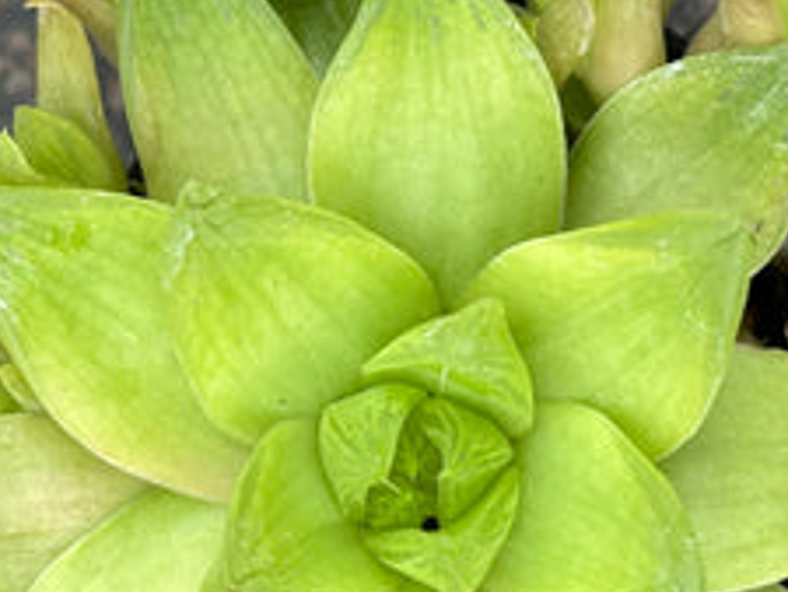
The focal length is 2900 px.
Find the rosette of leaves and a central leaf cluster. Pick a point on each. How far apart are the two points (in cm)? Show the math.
Rosette of leaves: pixel (365, 502), depth ≈ 25.5 cm
Central leaf cluster: pixel (432, 450), depth ≈ 25.6 cm
Gap in the image plane ≈ 0.7 cm
Depth gap = 25.6 - 25.5 = 0.1 cm
Distance = √(gap in the image plane² + depth gap²) = √(0.7² + 0.1²) = 0.7 cm
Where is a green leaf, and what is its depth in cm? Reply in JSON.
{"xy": [439, 110], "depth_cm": 25.4}
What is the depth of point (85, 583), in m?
0.260
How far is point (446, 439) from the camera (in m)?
0.253
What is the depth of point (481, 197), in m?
0.258
